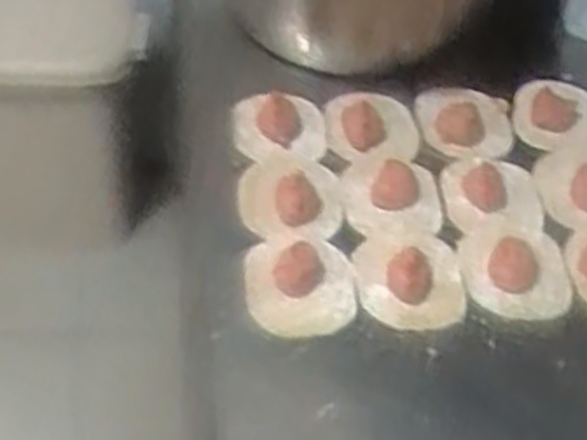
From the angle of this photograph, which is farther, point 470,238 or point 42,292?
point 42,292

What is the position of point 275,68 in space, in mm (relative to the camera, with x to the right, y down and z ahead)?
(-16, -129, 876)

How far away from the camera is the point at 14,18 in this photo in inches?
63.48

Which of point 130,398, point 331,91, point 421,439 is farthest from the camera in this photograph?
point 130,398

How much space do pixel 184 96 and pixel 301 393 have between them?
1.037 metres

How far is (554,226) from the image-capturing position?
2.398 ft

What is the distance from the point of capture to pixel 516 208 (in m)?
0.742

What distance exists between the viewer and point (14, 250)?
5.876 ft

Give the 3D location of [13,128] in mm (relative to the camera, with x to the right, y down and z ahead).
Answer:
(-491, -160, 1791)

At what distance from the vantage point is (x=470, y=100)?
82.8 cm

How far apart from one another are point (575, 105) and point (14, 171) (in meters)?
1.205

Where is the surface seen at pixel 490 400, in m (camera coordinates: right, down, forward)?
(0.124, 0.114, 0.632)

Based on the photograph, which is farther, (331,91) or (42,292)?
(42,292)

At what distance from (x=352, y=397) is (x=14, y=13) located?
1.180 m

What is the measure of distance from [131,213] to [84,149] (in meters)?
0.142

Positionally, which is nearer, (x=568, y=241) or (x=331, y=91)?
(x=568, y=241)

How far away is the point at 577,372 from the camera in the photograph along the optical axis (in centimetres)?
65.5

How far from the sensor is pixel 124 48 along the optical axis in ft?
5.100

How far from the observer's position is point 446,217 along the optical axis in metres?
0.739

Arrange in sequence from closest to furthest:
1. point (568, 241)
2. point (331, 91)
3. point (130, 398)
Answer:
point (568, 241) → point (331, 91) → point (130, 398)

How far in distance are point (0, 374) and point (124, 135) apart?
468mm

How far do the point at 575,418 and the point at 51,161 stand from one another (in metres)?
1.303

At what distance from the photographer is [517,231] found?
2.374 feet
